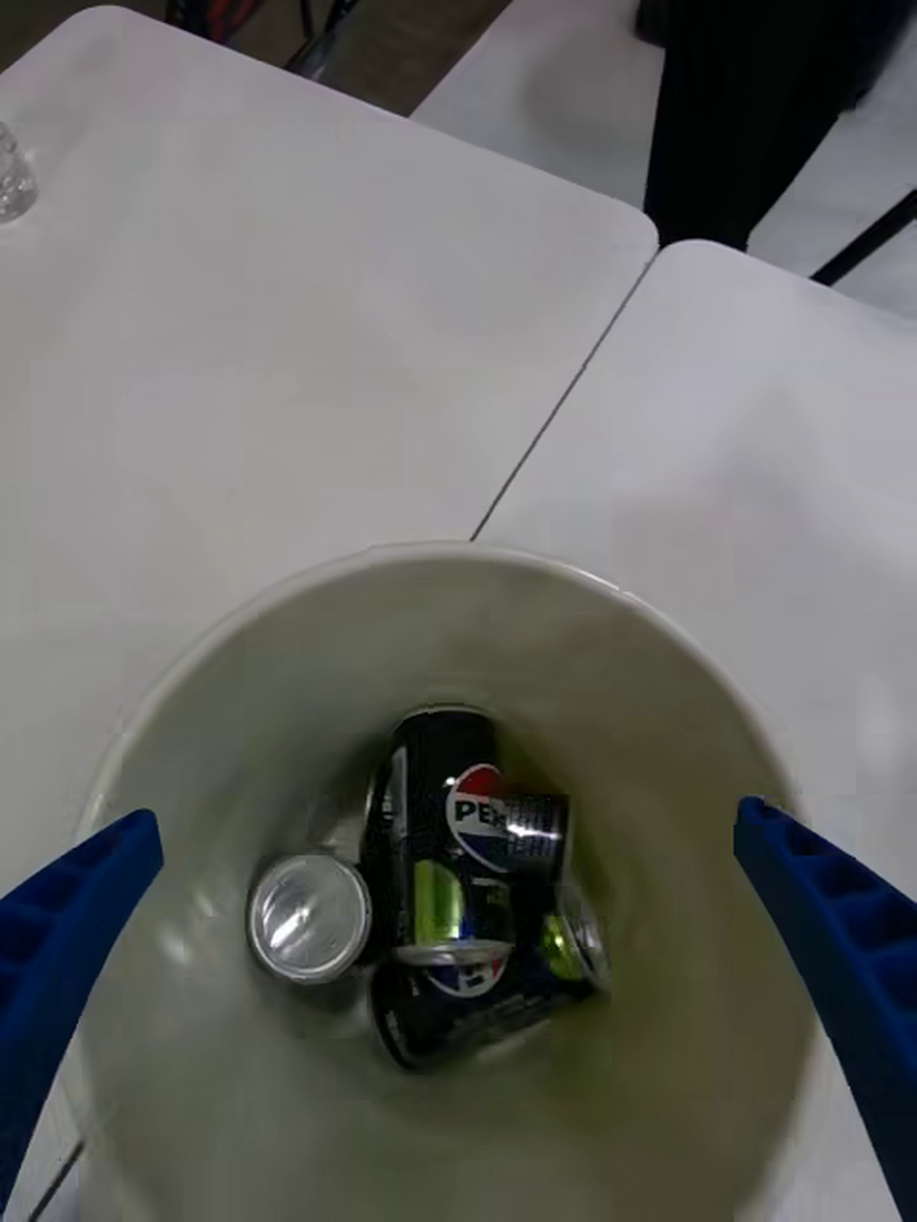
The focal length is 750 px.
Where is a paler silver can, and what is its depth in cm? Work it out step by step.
Location: (310, 911)
Edges: (309, 854), (309, 986)
Size in pixels = 986 - 854 = 132 px
Actual size ~ 4.9 cm
Depth = focal length * actual size / size in pixels = 750 * 4.9 / 132 = 27.8 cm
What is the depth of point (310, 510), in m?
0.501
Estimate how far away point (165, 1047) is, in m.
0.216
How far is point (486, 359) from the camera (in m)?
0.545
